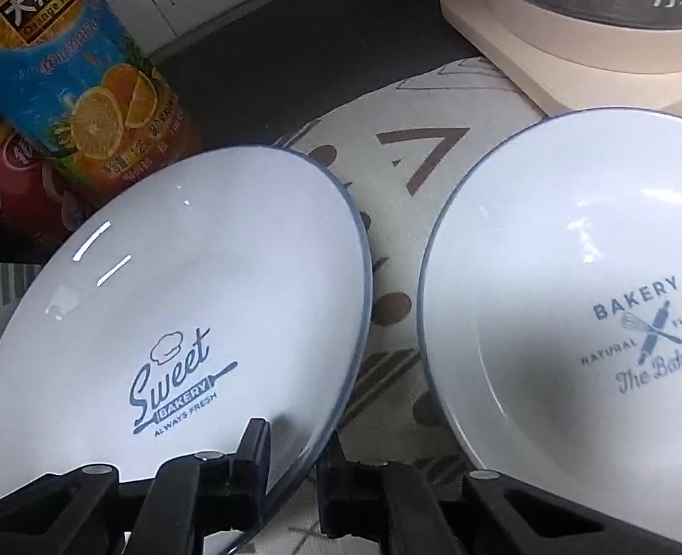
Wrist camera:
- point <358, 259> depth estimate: 16.1 centimeters.
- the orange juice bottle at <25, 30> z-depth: 17.2 centimeters.
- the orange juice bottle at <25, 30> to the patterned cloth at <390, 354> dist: 20.8 centimeters.
